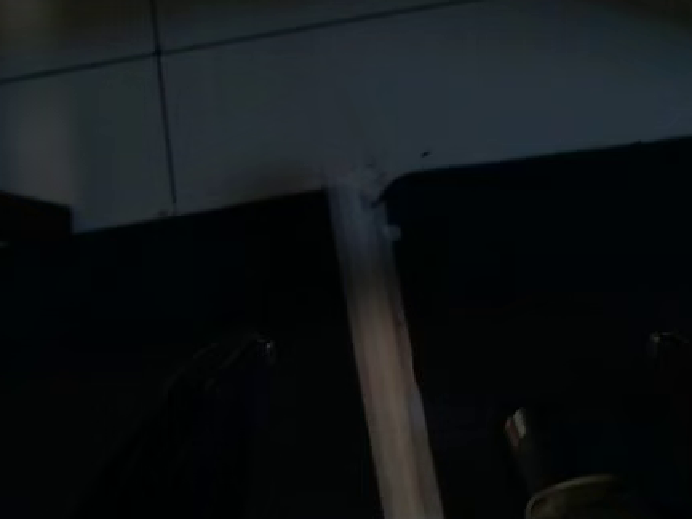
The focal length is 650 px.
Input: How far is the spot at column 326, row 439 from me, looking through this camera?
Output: Roughly 68.4 centimeters
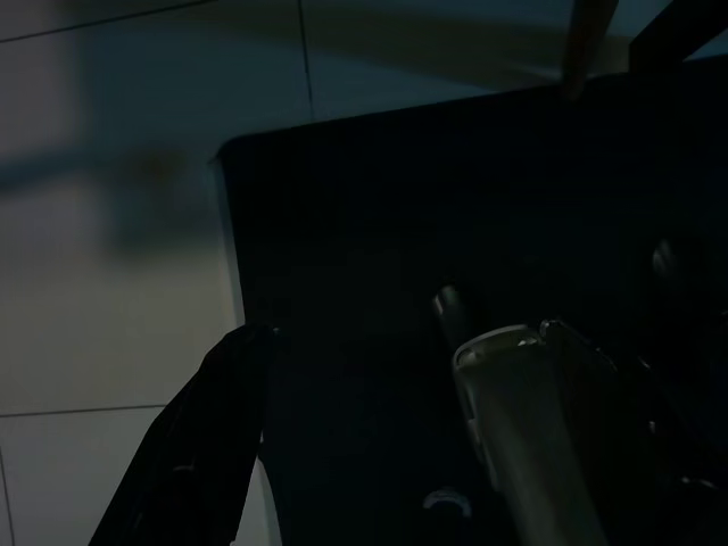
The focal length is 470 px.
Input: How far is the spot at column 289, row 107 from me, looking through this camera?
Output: Roughly 65.0 centimeters
